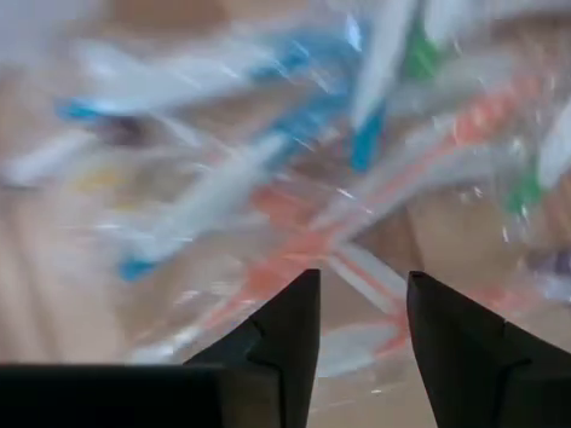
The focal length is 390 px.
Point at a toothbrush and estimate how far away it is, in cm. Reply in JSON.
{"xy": [378, 77], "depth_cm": 10.8}
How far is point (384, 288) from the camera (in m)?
0.145
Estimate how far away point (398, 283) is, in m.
0.144
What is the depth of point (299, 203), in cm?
13.4
